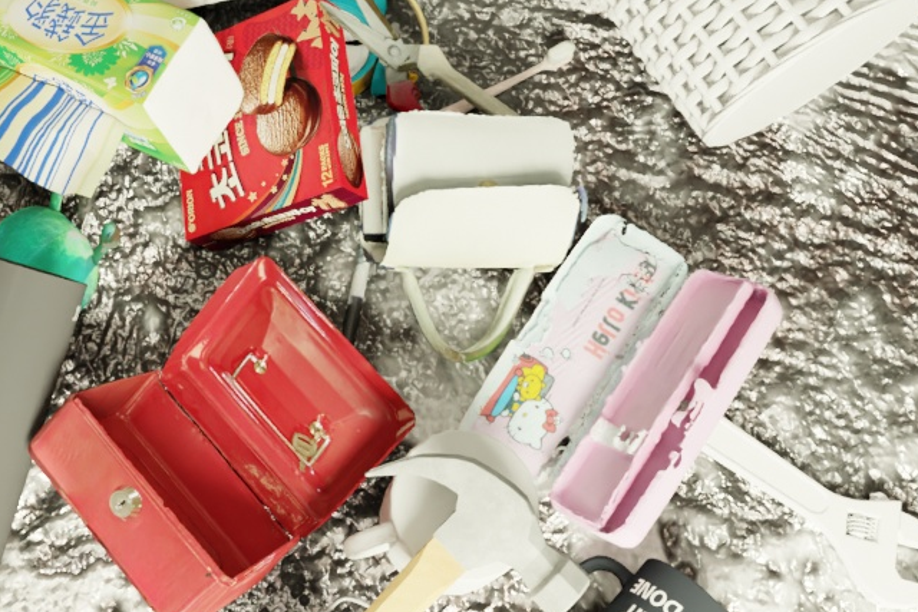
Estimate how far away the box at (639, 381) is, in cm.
89.9
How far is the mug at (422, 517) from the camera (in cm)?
84.6
